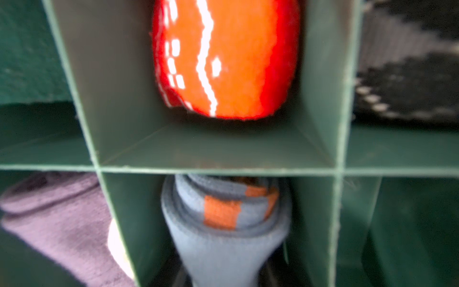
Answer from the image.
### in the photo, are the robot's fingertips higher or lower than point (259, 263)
higher

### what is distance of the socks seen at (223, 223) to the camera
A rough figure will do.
5 cm

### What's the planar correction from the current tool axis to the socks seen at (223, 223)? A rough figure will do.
right by 0 cm, up by 4 cm

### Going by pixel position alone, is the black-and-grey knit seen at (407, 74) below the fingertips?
no

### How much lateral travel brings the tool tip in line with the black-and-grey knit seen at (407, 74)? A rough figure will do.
right by 5 cm

